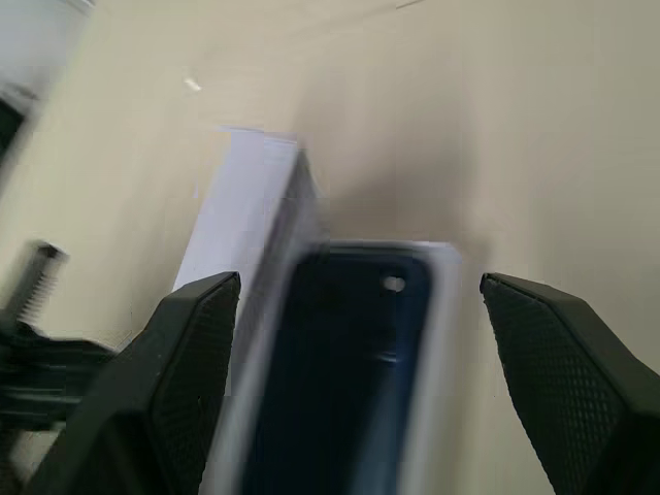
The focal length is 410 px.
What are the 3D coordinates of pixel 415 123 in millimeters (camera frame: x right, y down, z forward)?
(41, -56, 182)

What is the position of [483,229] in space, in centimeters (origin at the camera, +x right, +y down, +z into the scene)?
(5.8, -0.7, 14.8)

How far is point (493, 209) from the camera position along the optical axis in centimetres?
14.9

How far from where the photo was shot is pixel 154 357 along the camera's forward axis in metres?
0.062

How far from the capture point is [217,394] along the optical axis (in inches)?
3.16

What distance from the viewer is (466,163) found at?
0.162 metres

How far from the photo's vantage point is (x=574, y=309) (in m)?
0.072

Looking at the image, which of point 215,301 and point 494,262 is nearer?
point 215,301

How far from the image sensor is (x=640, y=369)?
0.061 metres

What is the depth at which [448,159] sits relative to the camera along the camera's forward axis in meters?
0.167

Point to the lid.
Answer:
[242,217]

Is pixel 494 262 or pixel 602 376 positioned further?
pixel 494 262

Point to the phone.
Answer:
(340, 351)

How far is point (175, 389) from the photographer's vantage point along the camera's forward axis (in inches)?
2.39

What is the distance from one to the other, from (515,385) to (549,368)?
0.048 ft

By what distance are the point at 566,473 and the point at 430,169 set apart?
0.124 meters

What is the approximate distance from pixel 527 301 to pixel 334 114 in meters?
0.155

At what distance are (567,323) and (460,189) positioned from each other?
0.097 meters
